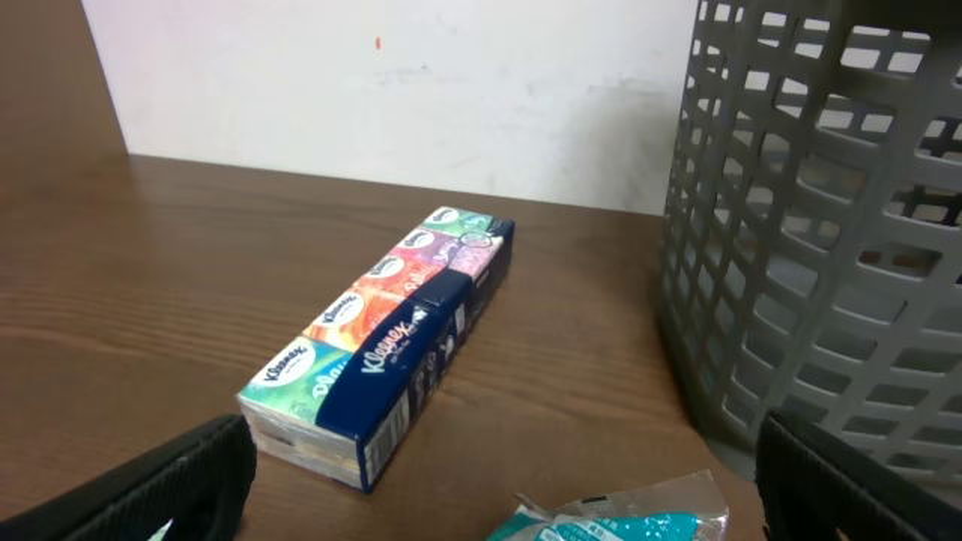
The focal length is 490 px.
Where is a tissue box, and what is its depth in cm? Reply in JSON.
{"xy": [332, 400], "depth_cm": 25.0}
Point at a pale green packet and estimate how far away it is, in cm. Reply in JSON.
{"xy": [677, 510], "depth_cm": 18.0}
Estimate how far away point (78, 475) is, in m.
0.259
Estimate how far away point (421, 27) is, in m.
0.537
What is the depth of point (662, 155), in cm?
57.3
